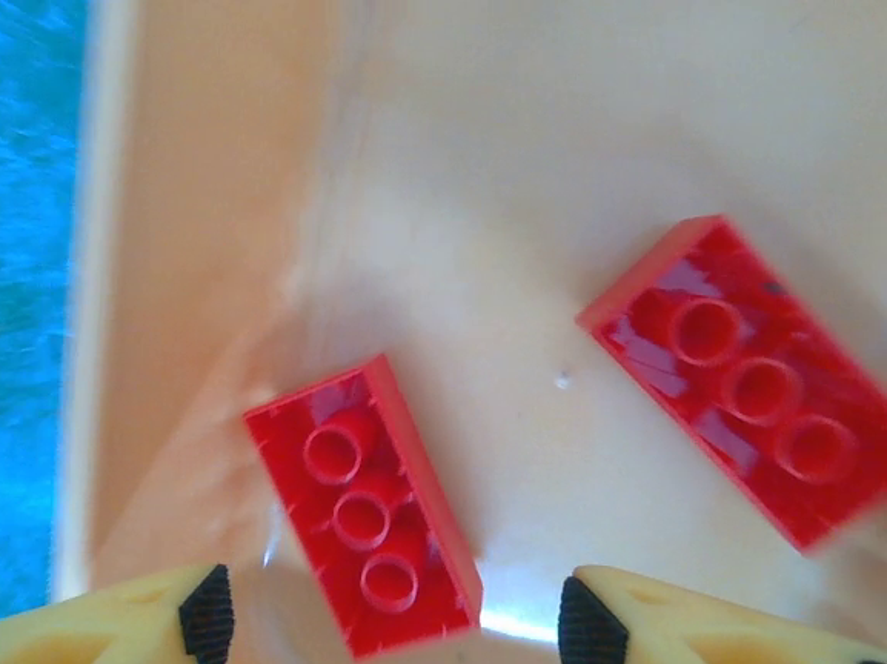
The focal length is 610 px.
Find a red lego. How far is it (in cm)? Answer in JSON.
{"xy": [700, 322], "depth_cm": 11.5}
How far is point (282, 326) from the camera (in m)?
0.146
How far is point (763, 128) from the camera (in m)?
0.125
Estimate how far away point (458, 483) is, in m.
0.150
